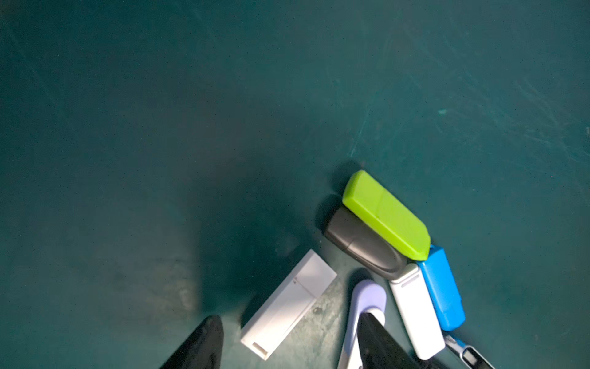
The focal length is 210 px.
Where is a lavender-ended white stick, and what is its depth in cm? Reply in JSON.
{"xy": [366, 297], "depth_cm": 11.2}
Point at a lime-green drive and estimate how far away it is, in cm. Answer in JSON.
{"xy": [386, 214], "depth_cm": 10.2}
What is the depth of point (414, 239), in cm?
10.6
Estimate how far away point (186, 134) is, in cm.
9.2
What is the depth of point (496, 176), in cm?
12.7
